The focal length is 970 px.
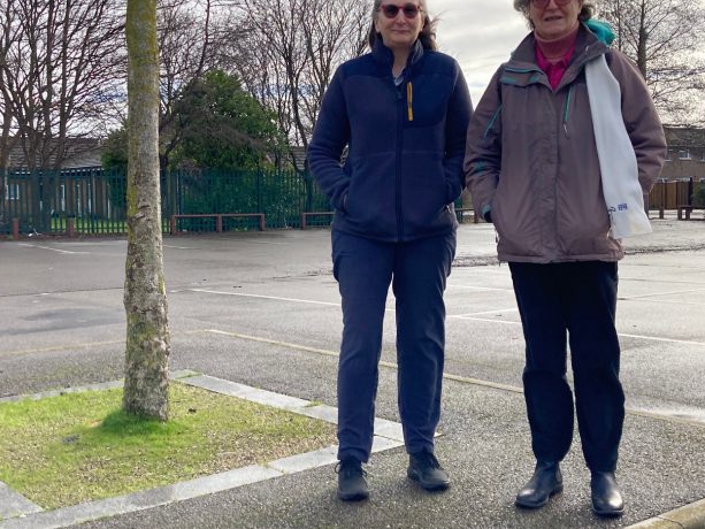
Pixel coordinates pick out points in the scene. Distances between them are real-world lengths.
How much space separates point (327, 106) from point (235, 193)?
29858 millimetres

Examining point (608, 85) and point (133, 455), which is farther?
point (133, 455)

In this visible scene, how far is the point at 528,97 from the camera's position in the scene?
368 centimetres

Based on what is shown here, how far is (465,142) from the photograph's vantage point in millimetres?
3945

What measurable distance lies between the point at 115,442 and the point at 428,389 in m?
1.56

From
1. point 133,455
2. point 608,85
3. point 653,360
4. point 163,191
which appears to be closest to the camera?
point 608,85

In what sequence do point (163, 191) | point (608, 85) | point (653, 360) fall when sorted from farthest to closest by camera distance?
1. point (163, 191)
2. point (653, 360)
3. point (608, 85)

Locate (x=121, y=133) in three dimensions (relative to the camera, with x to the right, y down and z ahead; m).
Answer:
(-7.61, -4.30, 31.86)

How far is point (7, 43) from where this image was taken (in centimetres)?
2805

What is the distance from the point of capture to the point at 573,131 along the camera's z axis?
11.8 feet

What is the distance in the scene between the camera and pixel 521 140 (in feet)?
12.1

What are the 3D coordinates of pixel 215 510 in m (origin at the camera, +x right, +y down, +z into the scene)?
(-0.52, 0.93, 3.70)

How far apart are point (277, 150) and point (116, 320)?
26240mm

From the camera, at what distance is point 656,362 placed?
746 centimetres

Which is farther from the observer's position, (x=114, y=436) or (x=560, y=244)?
(x=114, y=436)

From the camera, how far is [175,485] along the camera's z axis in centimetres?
399

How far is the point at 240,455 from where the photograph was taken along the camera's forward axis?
4.44m

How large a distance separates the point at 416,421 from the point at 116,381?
2986 millimetres

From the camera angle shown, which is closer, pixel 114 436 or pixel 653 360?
pixel 114 436

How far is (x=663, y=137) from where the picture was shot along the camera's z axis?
3.55 meters

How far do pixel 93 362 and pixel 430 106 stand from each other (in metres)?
4.20

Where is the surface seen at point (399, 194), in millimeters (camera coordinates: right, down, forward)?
(187, -276, 3825)

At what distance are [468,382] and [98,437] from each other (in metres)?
2.51
